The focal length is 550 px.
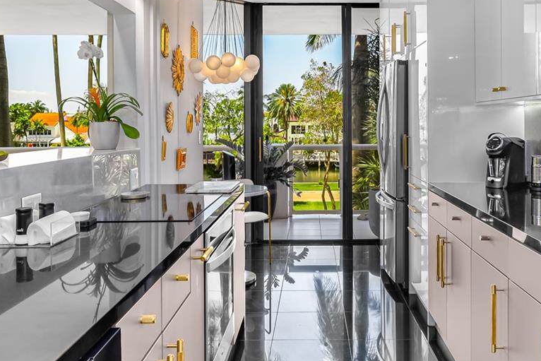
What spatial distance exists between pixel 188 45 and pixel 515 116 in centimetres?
283

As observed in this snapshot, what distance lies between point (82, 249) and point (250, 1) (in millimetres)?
4647

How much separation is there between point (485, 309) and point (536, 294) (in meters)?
0.60

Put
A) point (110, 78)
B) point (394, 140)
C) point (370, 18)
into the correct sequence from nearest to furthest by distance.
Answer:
point (110, 78) → point (394, 140) → point (370, 18)

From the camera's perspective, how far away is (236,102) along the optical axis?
616 centimetres

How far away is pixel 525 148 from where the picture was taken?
332 centimetres

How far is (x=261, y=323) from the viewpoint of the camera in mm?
3807

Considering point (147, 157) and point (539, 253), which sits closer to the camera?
point (539, 253)

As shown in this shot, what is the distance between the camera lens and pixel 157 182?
3.86 meters

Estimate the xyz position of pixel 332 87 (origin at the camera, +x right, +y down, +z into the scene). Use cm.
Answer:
(69, -103, 604)

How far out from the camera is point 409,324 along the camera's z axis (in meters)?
3.73

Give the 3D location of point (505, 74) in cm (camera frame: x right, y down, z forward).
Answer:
(127, -57, 286)

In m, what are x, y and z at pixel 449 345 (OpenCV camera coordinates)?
(0.99, 0.90, 3.08)

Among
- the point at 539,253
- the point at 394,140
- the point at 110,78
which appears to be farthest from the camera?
the point at 394,140

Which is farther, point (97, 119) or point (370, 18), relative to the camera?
point (370, 18)

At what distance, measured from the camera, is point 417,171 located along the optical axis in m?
4.03

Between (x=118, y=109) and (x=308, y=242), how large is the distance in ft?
10.8

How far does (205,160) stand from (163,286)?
15.3 feet

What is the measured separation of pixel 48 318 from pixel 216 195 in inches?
71.6

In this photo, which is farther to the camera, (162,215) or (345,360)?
(345,360)

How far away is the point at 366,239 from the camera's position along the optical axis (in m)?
6.12

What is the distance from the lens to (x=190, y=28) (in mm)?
4907

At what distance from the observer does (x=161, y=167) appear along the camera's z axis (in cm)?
401
